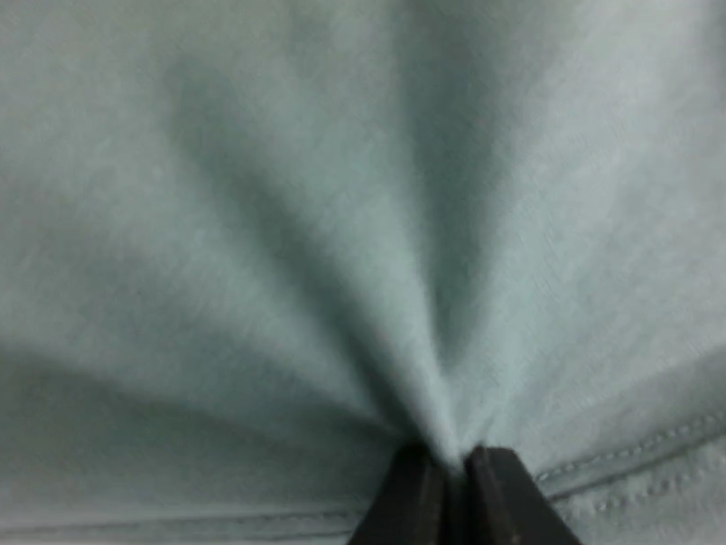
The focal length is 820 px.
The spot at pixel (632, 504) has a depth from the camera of 13.8 centimeters.
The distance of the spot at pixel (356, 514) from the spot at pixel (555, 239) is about 5.6 centimeters.
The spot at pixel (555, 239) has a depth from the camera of 13.3 centimeters.
